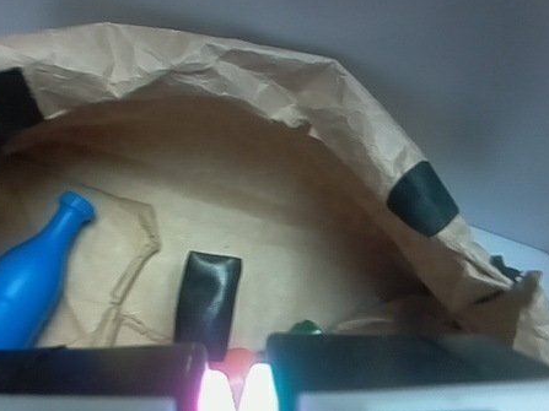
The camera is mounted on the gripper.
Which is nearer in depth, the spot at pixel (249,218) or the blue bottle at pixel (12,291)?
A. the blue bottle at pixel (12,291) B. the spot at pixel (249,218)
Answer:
A
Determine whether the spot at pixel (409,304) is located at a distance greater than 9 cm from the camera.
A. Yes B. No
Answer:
A
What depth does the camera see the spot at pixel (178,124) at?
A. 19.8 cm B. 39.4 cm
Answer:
A
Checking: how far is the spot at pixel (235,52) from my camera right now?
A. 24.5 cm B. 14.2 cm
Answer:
B
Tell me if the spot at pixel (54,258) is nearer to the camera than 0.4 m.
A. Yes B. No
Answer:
A
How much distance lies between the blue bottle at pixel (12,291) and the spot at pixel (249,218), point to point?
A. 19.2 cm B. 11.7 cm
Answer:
B
